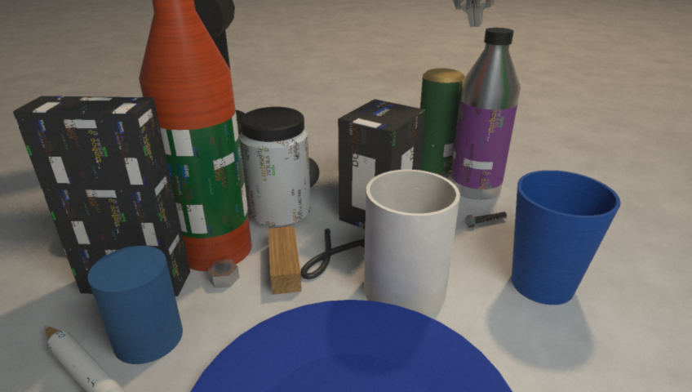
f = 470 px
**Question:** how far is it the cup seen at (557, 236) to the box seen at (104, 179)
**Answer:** 0.366 m

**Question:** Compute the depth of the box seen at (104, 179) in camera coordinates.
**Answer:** 0.377 m

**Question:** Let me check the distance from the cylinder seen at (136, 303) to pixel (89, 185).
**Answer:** 0.109 m

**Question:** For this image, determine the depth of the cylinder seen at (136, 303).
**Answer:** 0.343 m

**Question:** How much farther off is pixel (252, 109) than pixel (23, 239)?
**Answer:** 0.356 m

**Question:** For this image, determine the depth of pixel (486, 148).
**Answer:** 0.554 m

